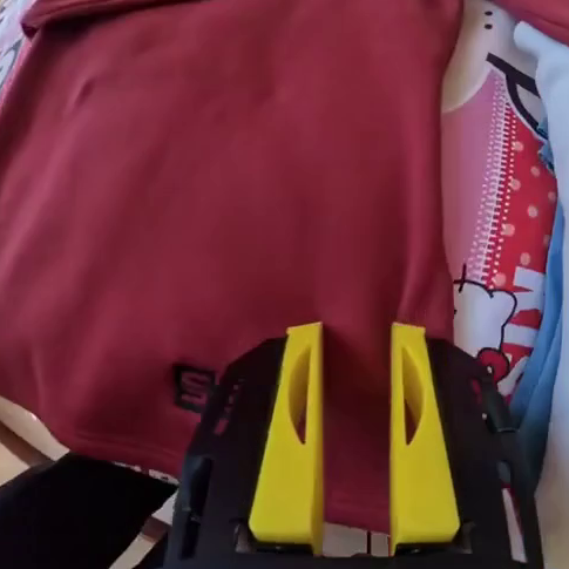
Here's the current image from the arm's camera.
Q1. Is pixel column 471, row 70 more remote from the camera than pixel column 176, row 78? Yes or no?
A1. No.

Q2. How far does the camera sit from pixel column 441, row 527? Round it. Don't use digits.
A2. Five centimetres.

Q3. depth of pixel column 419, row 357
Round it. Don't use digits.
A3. Nine centimetres.

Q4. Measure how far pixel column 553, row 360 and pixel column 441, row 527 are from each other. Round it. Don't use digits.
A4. Twelve centimetres.

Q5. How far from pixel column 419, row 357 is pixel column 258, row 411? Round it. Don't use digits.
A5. Five centimetres.

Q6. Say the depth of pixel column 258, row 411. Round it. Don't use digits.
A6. Eight centimetres.

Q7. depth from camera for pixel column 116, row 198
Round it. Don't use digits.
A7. Eighteen centimetres.

